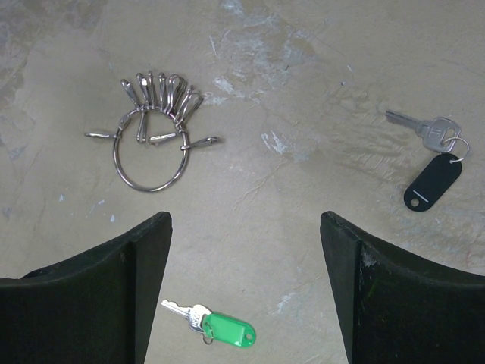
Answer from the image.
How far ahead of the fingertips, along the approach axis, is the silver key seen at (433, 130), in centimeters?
The silver key seen at (433, 130): 8.9 centimeters.
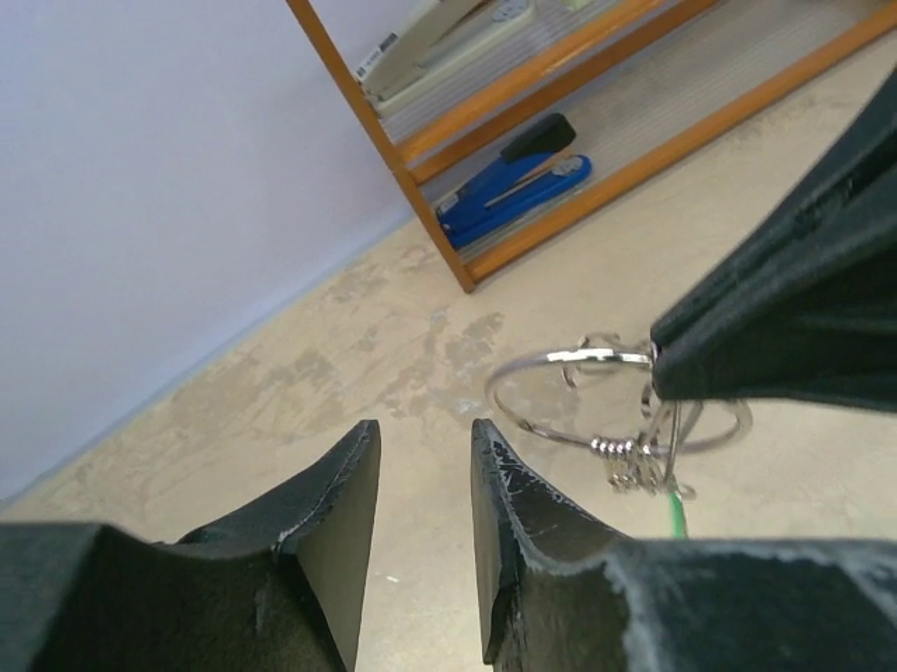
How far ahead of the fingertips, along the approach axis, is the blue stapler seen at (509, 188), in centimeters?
The blue stapler seen at (509, 188): 36.5 centimeters.
